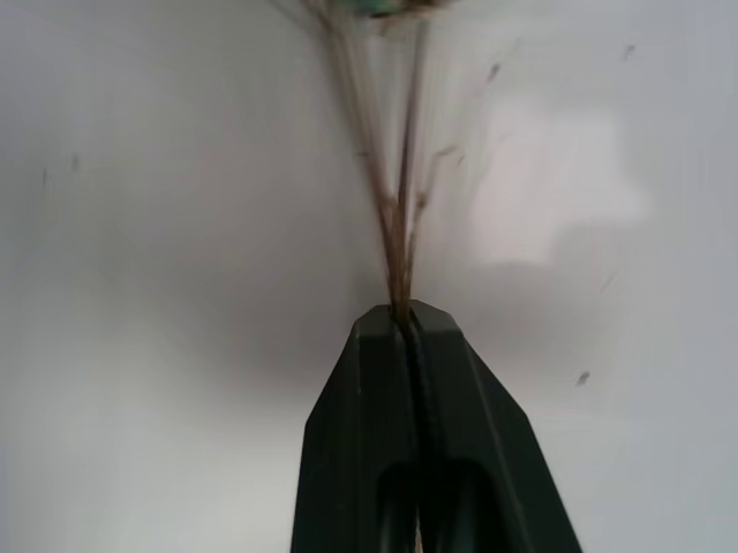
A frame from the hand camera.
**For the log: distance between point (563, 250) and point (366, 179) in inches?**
1.9

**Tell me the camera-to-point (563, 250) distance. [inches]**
4.0

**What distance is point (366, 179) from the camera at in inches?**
3.6

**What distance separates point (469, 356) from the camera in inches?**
2.8

